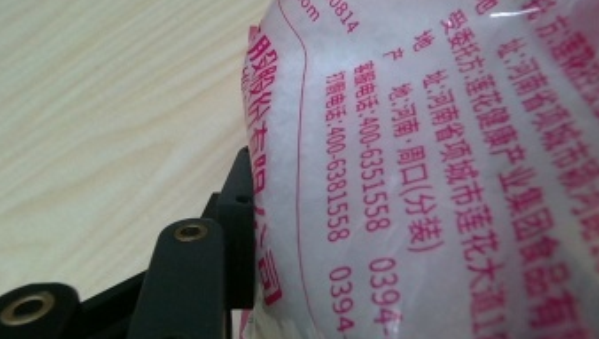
From where this photo was taken, how far away is the spot at (286, 270) in millimeters? -> 72
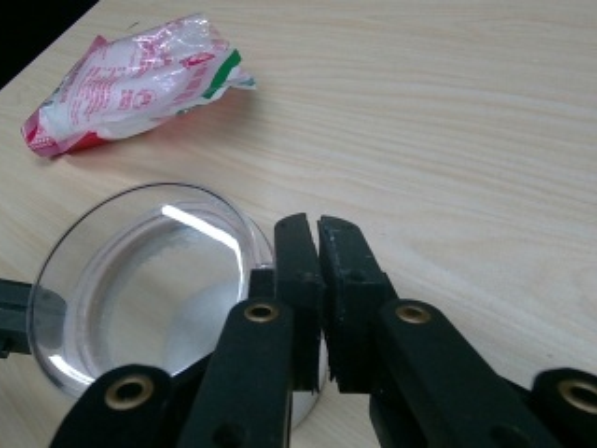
From where this photo was taken, how far away is the spot at (491, 193) in millimeters? -> 230
